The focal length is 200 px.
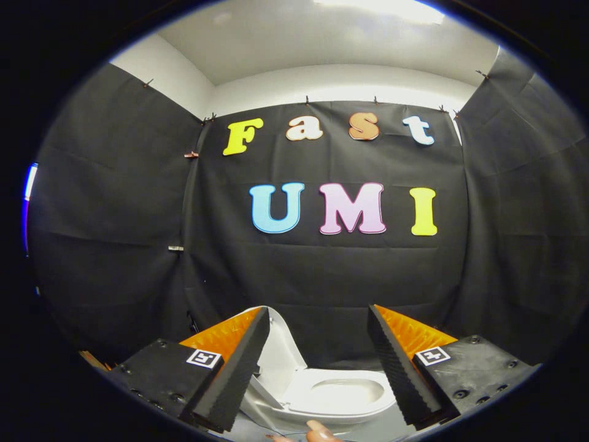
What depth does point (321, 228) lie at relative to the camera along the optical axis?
1036 mm

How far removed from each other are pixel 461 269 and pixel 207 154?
1949mm

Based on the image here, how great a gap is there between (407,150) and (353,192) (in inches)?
22.03

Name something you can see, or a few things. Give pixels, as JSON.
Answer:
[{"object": "small white toilet", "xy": [345, 393]}, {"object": "white ceiling", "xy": [338, 49]}]

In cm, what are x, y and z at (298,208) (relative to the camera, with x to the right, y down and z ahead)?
(2.1, -7.9, 110.1)

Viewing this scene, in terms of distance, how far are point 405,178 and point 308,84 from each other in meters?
1.492

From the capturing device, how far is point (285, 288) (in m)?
0.992

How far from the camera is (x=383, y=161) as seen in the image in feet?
3.705

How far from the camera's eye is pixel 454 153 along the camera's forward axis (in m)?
1.031

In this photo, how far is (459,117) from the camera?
102.8 centimetres

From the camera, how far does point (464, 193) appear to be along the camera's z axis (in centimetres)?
92.6

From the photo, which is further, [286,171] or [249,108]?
[249,108]

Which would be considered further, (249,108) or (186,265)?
(249,108)

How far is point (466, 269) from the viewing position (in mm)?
767

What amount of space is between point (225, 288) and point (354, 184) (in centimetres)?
103.0

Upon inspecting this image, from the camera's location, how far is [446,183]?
978 millimetres

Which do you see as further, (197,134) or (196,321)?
(197,134)

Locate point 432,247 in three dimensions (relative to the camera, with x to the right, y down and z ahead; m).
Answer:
(0.729, 0.155, 0.877)
